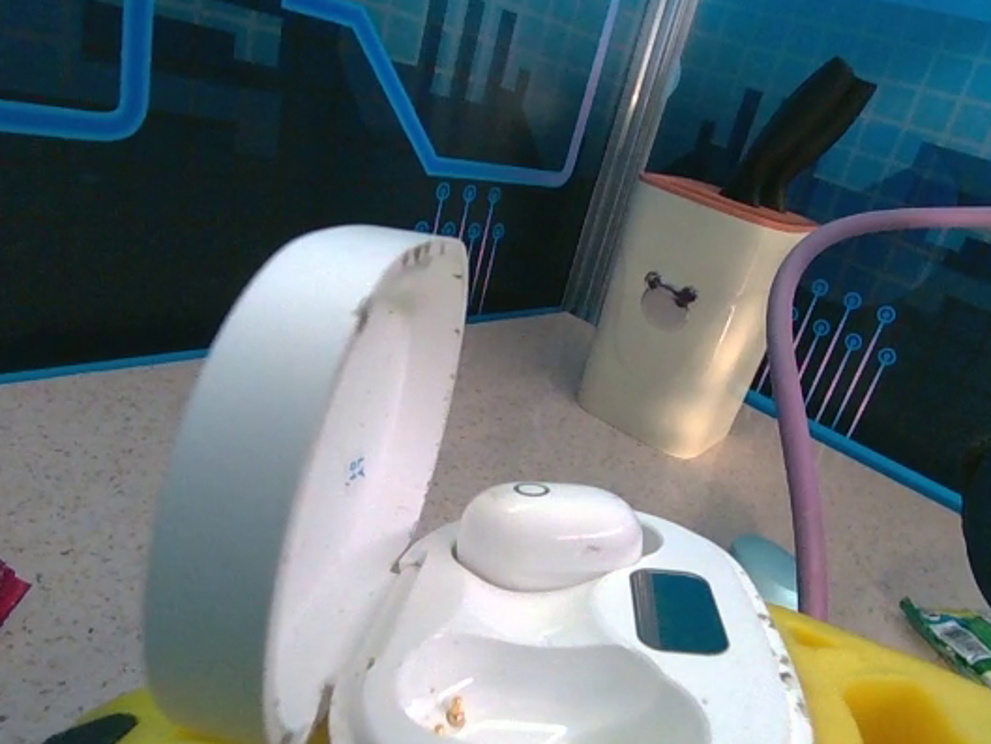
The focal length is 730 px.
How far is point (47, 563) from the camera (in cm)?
32.3
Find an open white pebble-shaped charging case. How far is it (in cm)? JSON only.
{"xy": [581, 728], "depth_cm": 5.7}
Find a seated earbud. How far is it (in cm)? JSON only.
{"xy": [547, 531], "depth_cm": 7.5}
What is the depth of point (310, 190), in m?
0.589
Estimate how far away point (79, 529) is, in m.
0.345
